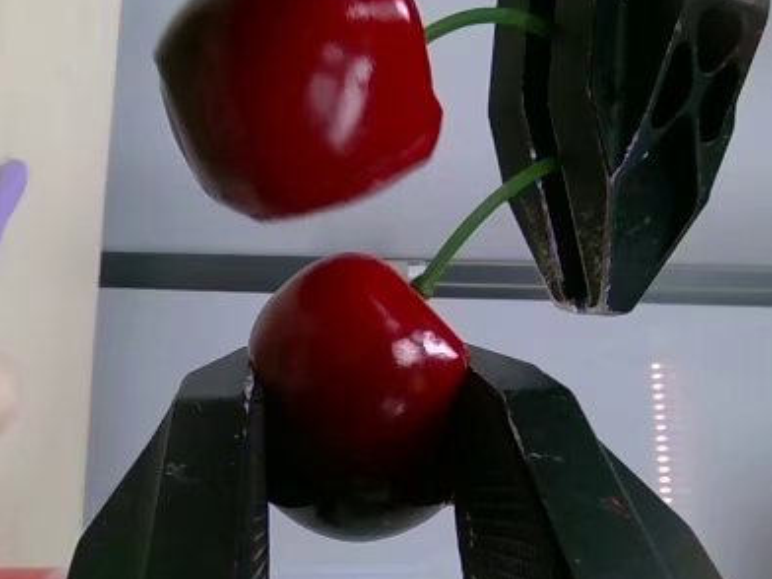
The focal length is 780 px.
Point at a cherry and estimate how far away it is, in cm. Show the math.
Position in the image: (292, 62)
Endpoints: (171, 125), (423, 33)
Size in the image = √((423 − 171)² + (125 − 33)²) = 268 px
Physical size ≈ 2.8 cm
Depth = focal length × physical size ÷ size in the image = 780 × 2.8 ÷ 268 = 8.1 cm
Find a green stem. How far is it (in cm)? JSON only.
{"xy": [520, 20], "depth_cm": 9.8}
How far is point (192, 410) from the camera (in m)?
0.078
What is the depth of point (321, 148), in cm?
7.8
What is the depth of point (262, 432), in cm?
8.3
